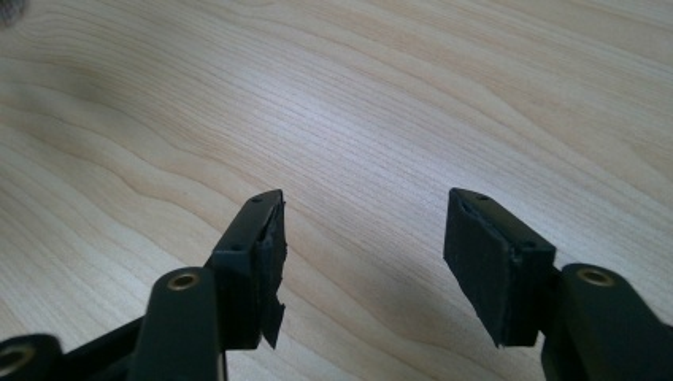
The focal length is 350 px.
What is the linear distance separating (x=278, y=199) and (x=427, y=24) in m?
0.14

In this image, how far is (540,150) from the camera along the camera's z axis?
0.477 feet

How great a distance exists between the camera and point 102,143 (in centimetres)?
17.4

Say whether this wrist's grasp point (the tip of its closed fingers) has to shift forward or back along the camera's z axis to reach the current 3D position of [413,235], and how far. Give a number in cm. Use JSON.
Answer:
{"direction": "forward", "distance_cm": 2.6}

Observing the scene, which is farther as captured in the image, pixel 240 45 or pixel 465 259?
pixel 240 45

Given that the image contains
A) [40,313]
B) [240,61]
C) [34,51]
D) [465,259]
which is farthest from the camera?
[34,51]

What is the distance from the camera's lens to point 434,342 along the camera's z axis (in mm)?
124

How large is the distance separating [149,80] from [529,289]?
0.20 m

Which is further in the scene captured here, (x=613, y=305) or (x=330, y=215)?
(x=330, y=215)

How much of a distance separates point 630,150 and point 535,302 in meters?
0.12

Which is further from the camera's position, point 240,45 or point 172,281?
point 240,45

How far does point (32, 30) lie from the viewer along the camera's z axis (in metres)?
0.21

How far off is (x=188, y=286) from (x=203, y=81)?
146mm

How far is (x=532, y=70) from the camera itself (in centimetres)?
16.0

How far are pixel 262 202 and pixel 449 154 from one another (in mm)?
92

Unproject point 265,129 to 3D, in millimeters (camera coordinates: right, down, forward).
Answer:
(-33, -30, 166)

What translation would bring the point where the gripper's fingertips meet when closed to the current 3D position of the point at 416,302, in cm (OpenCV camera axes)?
(2.2, 3.4, 1.7)

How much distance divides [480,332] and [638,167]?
9.4cm

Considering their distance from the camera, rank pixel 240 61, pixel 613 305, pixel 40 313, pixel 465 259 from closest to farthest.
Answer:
pixel 613 305
pixel 465 259
pixel 40 313
pixel 240 61

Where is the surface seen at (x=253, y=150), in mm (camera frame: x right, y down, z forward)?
(-39, -20, 162)

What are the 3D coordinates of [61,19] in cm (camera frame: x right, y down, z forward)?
(-17.2, -10.8, 21.5)

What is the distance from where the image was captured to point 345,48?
178 millimetres

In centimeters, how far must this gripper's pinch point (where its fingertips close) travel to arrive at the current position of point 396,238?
3.3

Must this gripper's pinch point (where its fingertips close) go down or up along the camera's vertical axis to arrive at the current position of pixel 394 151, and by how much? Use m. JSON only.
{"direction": "up", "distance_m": 0.026}

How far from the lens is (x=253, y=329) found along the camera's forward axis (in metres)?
0.07

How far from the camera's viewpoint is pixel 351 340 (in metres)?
0.13

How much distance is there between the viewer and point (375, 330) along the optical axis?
12.7 cm
